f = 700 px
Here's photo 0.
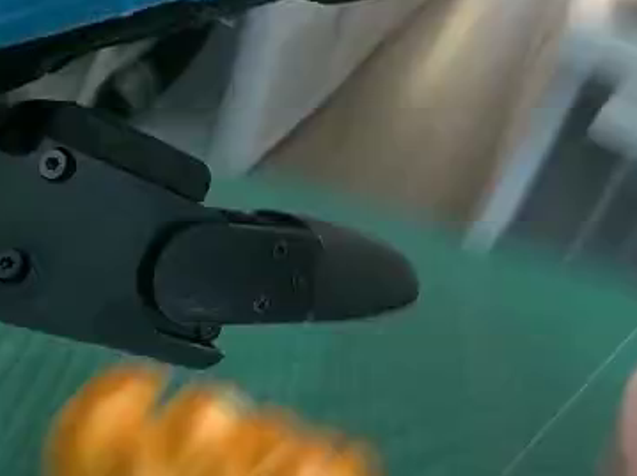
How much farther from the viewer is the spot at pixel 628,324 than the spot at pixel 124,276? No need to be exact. 0.36 m
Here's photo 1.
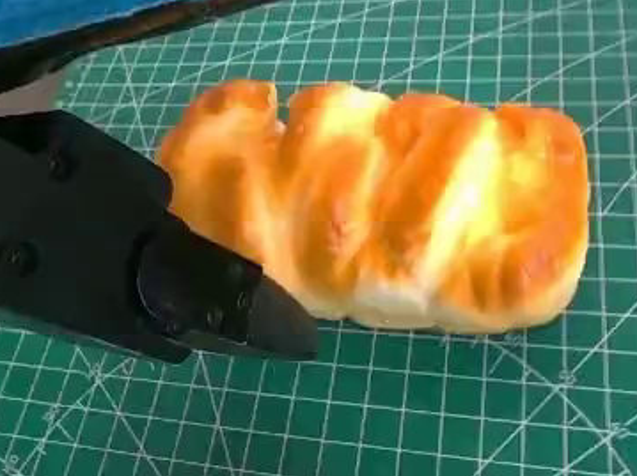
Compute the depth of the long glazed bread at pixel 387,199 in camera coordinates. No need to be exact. 0.15 m
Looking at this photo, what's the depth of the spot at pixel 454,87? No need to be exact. 0.22 m
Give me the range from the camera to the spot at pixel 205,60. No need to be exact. 0.25 m
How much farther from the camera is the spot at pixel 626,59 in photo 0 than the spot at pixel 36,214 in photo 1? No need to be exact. 0.89 m
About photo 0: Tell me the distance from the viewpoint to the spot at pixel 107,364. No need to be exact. 0.30 m
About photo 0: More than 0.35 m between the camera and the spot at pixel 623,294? yes
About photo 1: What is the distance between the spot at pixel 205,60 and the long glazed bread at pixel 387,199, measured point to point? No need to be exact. 0.12 m
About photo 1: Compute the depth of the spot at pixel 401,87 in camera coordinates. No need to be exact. 0.22 m
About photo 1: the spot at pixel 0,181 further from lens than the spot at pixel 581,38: no
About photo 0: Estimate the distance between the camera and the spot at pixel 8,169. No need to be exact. 0.08 m
